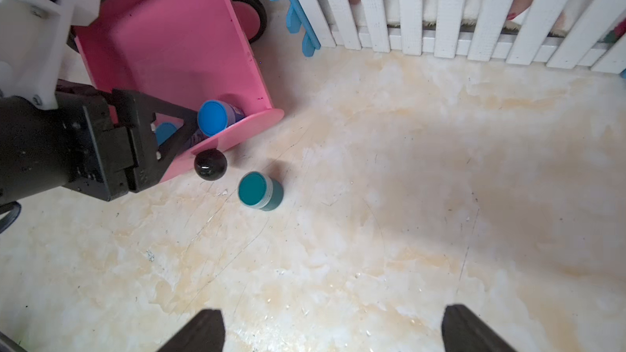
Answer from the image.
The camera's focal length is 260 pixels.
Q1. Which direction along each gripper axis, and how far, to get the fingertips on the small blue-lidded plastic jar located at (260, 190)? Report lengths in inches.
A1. 2.7in left, 1.4in down, 6.2in forward

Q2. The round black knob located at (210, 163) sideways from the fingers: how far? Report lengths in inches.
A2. 4.7in left

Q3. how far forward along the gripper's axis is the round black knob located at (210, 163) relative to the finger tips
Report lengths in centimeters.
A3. 17.5cm

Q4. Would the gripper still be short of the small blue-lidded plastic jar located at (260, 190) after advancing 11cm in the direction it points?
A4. Yes

